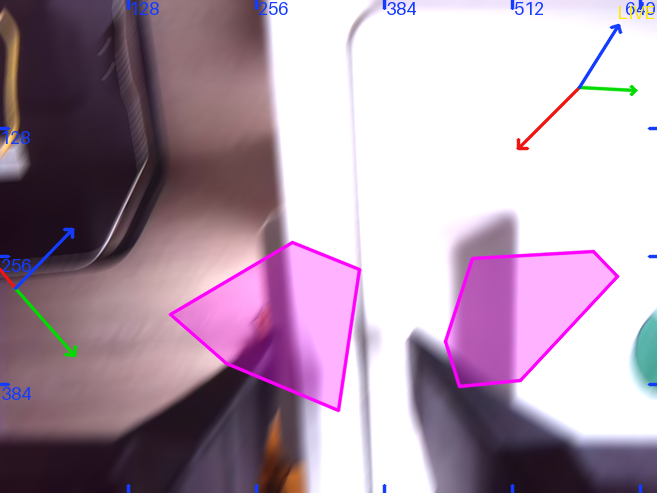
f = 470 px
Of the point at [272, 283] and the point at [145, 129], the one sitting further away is the point at [145, 129].
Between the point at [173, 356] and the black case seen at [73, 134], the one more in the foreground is the black case seen at [73, 134].
